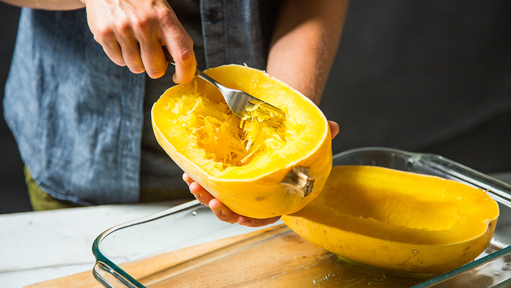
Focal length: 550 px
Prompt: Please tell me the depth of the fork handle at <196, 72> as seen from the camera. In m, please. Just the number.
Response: 0.530

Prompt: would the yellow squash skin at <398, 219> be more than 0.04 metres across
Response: yes

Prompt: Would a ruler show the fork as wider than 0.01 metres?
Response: yes

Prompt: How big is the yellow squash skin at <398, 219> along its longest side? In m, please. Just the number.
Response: 0.215

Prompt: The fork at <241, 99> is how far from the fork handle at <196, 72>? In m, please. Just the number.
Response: 0.050

